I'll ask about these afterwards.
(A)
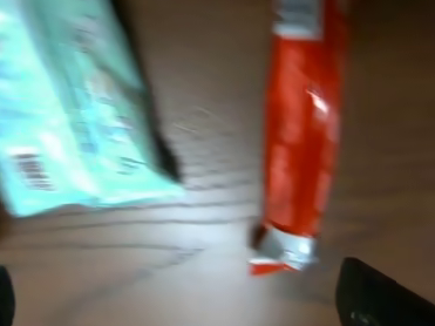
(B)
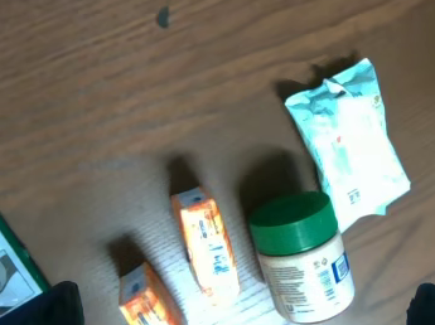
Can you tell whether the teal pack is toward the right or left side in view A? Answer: left
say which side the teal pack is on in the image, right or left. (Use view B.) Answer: right
